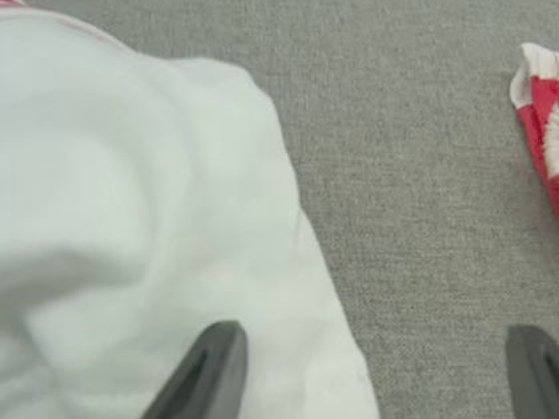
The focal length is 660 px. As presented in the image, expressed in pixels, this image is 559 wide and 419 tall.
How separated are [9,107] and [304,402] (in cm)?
7.3

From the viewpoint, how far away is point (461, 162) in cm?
19.2

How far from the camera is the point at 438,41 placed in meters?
0.24

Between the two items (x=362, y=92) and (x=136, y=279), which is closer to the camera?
(x=136, y=279)

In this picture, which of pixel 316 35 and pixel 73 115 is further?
pixel 316 35

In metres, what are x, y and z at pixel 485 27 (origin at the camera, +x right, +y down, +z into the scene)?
(0.080, -0.070, 0.257)

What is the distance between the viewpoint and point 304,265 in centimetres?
11.6

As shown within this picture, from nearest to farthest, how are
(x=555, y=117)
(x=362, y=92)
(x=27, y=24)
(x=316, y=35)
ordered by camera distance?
(x=27, y=24) → (x=555, y=117) → (x=362, y=92) → (x=316, y=35)

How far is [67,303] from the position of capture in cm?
10.9

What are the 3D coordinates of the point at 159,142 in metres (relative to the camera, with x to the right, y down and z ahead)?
(-0.020, -0.011, 0.117)

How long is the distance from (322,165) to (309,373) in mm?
88

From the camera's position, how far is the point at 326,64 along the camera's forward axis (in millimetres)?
223

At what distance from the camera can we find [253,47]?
22.6cm

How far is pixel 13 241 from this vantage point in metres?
0.11

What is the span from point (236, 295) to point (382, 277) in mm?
58

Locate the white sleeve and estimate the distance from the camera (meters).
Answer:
(71, 252), 0.106 meters

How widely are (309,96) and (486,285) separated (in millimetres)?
84

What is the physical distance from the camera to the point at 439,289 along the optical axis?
15.7cm
